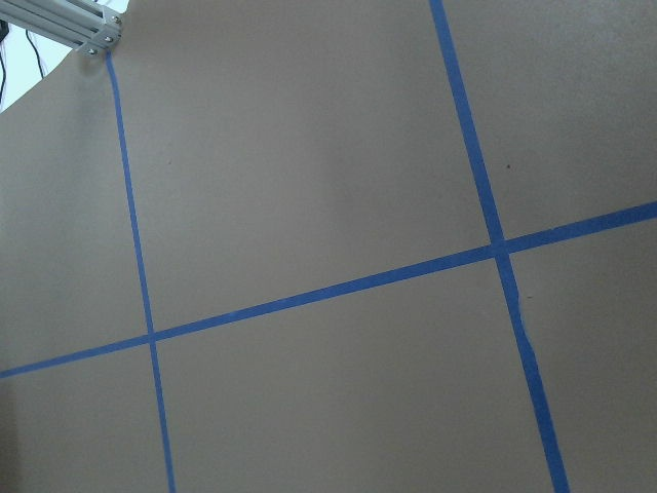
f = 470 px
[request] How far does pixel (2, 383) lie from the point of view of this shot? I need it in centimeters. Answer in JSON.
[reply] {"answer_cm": 70.8}
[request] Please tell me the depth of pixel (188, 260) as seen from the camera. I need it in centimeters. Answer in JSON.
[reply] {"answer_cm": 51.5}
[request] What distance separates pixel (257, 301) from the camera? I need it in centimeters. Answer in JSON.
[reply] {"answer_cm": 46.3}
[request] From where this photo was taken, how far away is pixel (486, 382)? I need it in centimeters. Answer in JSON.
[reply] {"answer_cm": 35.0}
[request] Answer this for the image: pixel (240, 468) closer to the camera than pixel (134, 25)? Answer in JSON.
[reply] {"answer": true}
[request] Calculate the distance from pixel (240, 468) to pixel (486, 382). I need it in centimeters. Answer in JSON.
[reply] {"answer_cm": 26.1}
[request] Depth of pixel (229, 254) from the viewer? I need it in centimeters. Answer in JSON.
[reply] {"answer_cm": 48.5}
